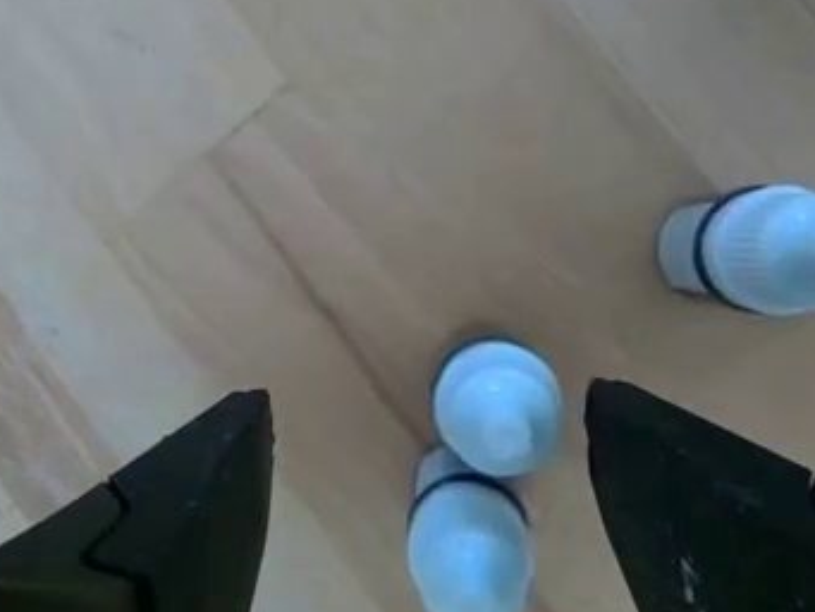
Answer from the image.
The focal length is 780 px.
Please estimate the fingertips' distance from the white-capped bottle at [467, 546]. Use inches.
~0.8 inches

